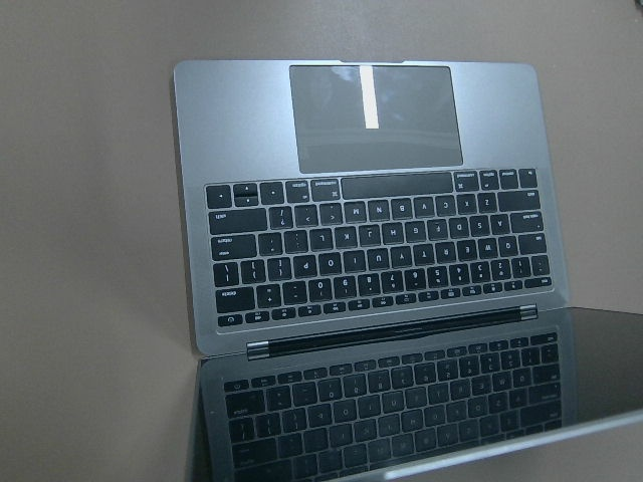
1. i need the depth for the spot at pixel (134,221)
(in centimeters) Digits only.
32.6
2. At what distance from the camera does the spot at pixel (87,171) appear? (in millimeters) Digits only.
322
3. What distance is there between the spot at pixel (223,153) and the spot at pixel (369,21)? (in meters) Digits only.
0.168
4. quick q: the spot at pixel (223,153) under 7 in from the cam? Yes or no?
no
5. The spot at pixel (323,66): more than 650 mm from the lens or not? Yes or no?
no
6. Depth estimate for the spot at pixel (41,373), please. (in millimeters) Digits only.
303
